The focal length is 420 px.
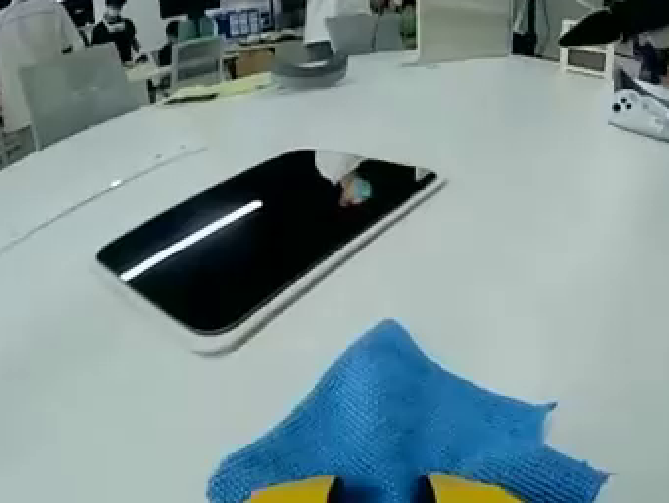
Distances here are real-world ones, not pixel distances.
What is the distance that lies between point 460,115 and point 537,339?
0.423 metres

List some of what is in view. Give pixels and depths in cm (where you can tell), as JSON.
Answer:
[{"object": "white bench", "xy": [10, 424]}, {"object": "mirror", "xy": [268, 240]}, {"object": "blue cleaning cloth", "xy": [406, 444], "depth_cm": 11.9}]

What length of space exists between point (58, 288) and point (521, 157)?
0.410 meters

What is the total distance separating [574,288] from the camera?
195 mm

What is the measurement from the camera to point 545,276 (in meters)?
0.207

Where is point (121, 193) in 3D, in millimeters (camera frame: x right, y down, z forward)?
(-221, -65, 392)

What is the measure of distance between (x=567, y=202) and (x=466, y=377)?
0.199m

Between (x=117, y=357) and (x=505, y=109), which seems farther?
(x=505, y=109)

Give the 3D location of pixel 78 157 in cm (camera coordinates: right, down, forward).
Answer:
(-43.5, -16.9, 60.2)

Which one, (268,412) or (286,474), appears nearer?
(286,474)

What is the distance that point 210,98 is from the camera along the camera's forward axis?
2.827 feet

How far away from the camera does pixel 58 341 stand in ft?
0.654

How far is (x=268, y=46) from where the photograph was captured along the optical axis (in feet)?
14.527

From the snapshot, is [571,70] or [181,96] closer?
[181,96]

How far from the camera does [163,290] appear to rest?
223 mm

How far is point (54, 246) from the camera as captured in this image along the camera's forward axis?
31.0 cm

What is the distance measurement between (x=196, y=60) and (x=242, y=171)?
293.5cm

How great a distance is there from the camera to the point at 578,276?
20.3cm
